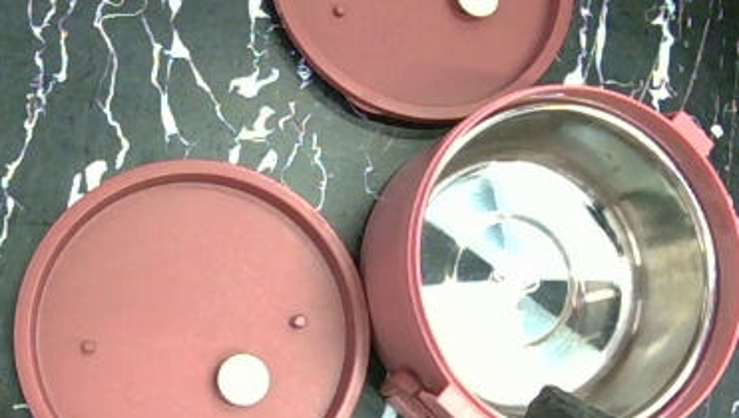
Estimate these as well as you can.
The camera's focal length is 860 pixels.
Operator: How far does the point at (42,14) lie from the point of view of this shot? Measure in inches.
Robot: Roughly 14.2 in from the viewpoint.
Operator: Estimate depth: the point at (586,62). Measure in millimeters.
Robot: Roughly 440 mm from the viewpoint.
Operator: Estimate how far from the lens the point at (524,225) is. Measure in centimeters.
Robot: 40.9 cm, roughly.
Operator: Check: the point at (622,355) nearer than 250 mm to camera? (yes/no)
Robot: no
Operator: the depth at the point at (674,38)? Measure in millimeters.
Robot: That's 458 mm.
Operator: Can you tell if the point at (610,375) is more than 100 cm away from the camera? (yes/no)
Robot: no
